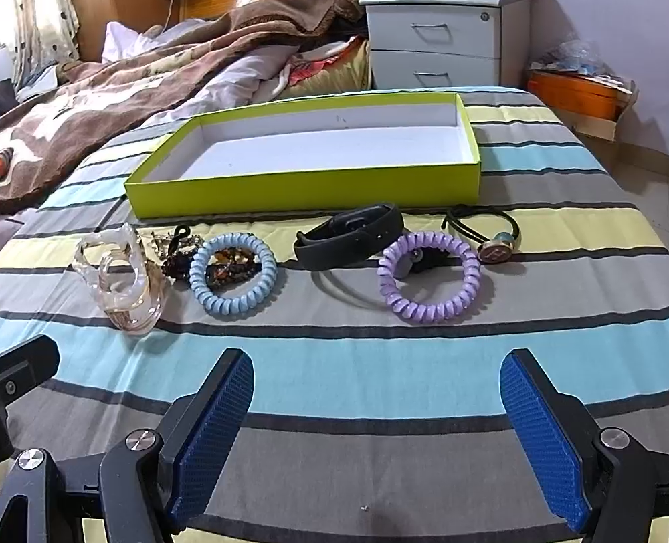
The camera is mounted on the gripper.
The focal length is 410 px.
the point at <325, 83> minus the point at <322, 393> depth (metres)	0.849
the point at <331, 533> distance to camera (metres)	0.130
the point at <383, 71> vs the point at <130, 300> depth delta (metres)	0.881
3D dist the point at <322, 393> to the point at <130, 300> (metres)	0.115
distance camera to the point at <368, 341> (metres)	0.197
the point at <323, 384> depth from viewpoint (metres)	0.183
